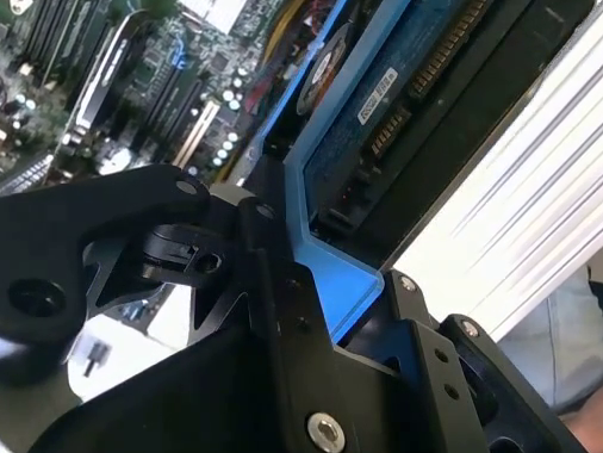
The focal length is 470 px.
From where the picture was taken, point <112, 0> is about 36 cm away.
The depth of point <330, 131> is 14 cm.
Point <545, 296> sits 51 cm from the camera.
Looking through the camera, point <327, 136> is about 14 cm away.
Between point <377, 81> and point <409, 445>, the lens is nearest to point <409, 445>.
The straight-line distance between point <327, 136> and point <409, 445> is 9 cm.
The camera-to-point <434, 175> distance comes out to 11 cm.
